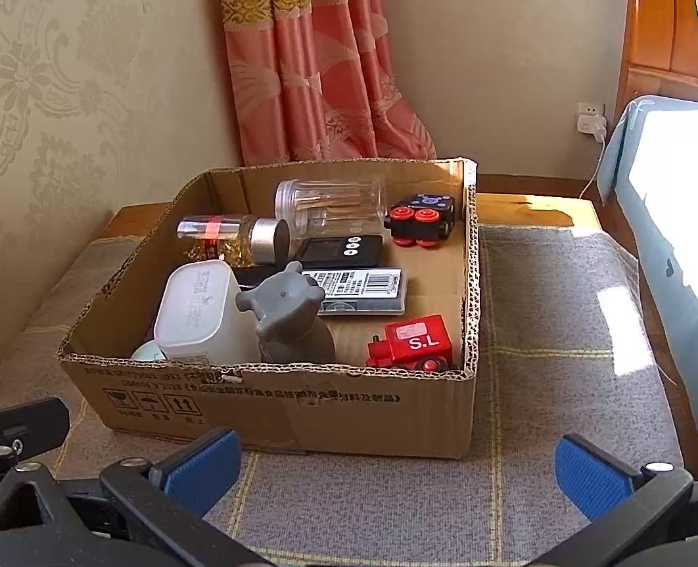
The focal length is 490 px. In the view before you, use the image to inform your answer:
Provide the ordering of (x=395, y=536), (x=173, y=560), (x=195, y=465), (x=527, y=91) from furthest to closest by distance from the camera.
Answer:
1. (x=527, y=91)
2. (x=395, y=536)
3. (x=195, y=465)
4. (x=173, y=560)

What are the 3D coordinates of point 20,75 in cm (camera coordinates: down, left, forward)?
(-22.3, 35.0, 39.5)

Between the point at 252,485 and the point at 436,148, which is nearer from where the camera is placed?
the point at 252,485

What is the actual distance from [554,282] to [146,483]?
36.9cm

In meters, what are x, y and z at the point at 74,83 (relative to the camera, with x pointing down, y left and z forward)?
(-0.242, 0.333, 0.485)

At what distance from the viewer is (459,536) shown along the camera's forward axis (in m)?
0.233

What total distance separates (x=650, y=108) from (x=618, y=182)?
24.8 centimetres

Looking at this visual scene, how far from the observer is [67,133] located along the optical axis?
0.488 meters

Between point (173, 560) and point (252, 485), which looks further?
point (252, 485)

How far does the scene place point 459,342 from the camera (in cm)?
31.8

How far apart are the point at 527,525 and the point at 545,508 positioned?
0.049 ft

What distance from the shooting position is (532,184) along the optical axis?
1.486m

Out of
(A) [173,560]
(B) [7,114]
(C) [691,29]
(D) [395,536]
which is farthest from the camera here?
(C) [691,29]

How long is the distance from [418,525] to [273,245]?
0.237m

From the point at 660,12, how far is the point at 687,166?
1.611 ft

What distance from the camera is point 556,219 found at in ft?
1.492

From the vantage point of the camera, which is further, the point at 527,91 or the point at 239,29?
the point at 527,91

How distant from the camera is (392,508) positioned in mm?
253

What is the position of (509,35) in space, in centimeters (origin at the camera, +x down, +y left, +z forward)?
(-72.9, -44.0, 123.1)

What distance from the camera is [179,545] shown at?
0.061 m

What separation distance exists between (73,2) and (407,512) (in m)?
0.627

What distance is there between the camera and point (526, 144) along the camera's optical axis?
56.33 inches

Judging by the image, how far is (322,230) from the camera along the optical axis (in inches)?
16.77
